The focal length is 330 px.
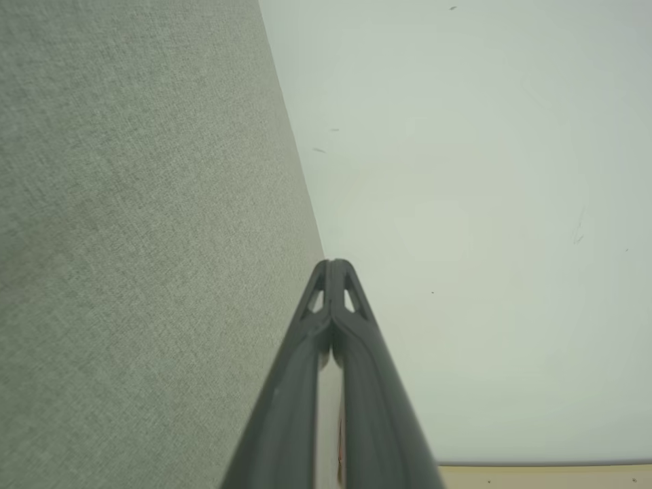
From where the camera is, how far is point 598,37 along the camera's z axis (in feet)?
1.549

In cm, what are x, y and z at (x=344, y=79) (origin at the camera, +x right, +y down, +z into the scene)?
(3.2, -26.9, 53.7)

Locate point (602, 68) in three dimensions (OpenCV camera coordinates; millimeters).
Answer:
(437, -278, 495)

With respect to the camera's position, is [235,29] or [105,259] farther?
[235,29]

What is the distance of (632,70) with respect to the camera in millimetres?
492

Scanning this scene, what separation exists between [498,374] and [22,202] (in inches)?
42.00

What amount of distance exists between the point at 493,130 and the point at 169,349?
595 mm

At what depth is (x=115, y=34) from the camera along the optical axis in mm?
165

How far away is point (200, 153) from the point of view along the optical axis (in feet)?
0.742

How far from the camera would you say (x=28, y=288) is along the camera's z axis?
0.116m

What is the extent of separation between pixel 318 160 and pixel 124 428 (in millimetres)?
529

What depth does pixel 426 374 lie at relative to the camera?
3.024ft

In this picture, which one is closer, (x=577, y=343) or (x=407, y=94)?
(x=407, y=94)

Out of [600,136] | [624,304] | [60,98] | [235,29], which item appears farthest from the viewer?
[624,304]

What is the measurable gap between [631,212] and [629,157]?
0.409 ft

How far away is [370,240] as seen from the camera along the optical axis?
69.7 cm

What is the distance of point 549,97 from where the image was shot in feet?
1.723

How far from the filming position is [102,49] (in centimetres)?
15.6

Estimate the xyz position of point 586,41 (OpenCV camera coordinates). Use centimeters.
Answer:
(39.5, -30.9, 47.8)

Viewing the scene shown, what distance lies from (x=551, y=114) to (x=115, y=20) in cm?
62.2

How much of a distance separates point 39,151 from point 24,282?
0.050 meters

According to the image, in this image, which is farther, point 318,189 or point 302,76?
point 318,189

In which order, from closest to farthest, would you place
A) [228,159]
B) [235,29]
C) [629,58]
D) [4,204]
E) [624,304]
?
[4,204]
[228,159]
[235,29]
[629,58]
[624,304]
